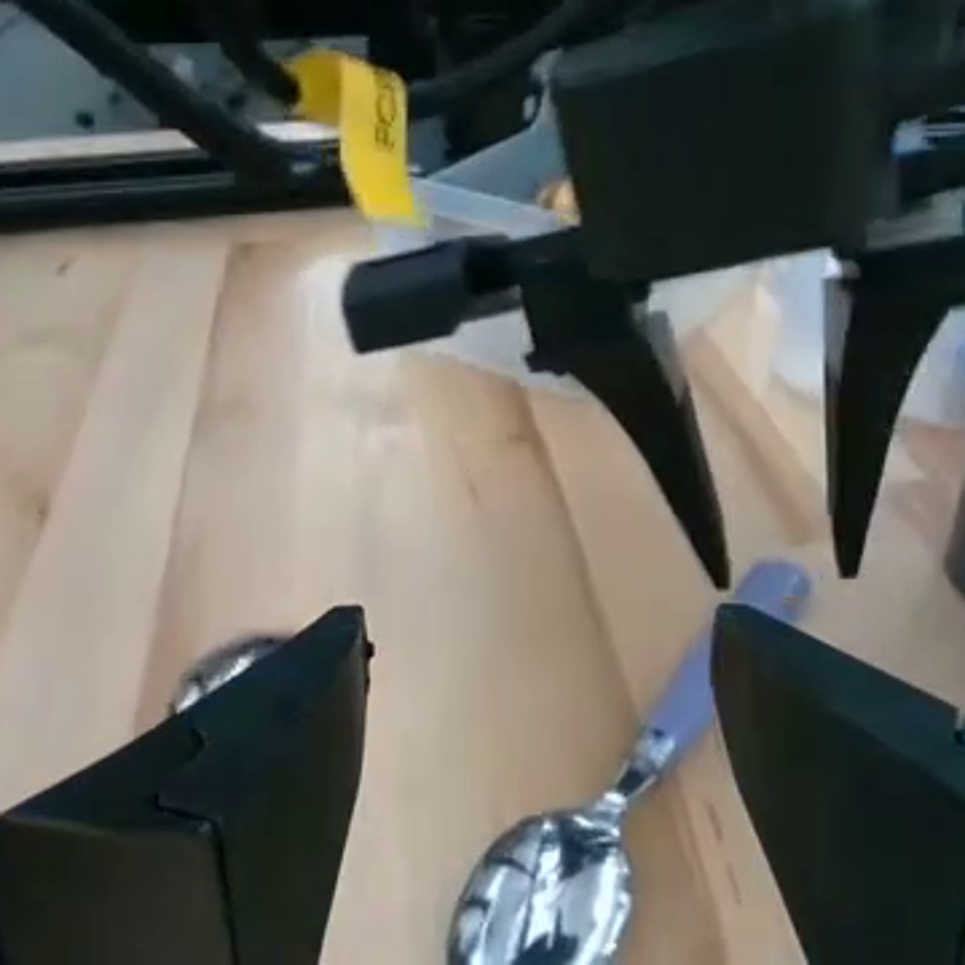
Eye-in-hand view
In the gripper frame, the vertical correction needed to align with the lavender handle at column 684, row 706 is 0.082 m down.
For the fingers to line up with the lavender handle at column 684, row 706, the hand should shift 0.047 m right.
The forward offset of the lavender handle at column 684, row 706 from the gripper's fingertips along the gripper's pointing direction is 0.102 m.
